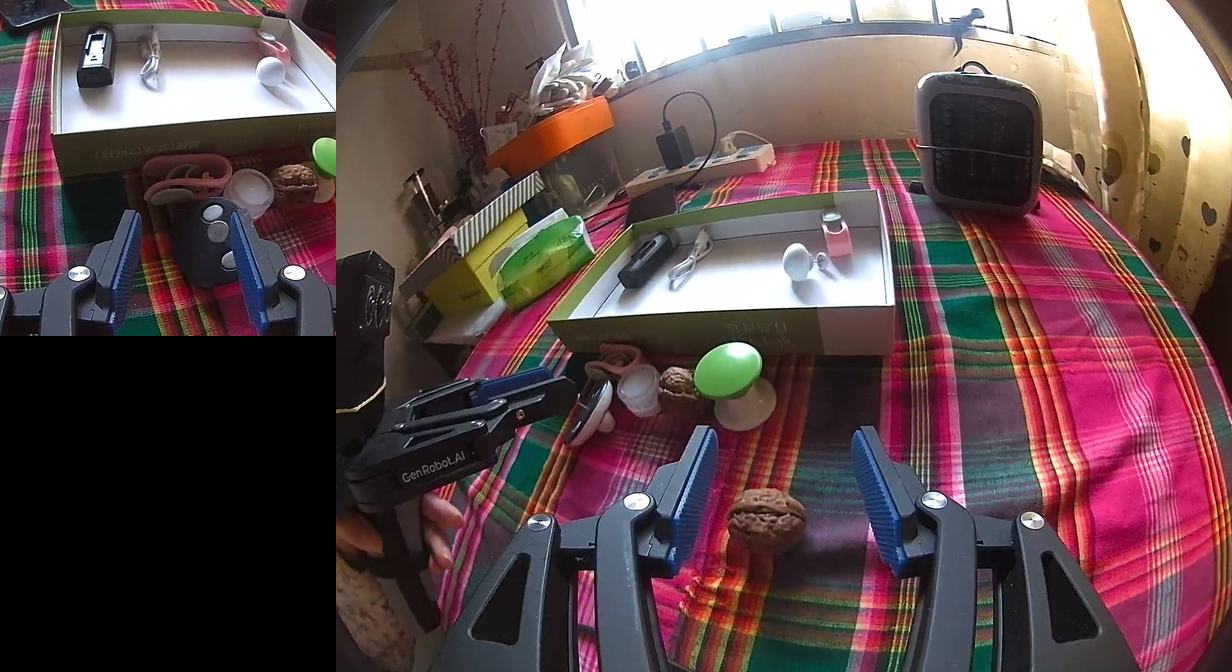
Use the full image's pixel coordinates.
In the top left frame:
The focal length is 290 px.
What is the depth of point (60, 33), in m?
0.208
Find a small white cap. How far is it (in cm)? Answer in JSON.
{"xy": [251, 191], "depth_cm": 15.5}
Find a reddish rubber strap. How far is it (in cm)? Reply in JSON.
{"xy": [185, 175], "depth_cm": 15.9}
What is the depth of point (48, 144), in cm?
16.9
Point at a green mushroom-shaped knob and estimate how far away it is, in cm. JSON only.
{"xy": [332, 161], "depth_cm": 16.4}
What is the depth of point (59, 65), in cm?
20.1
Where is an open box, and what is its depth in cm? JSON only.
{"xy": [199, 135], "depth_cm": 16.0}
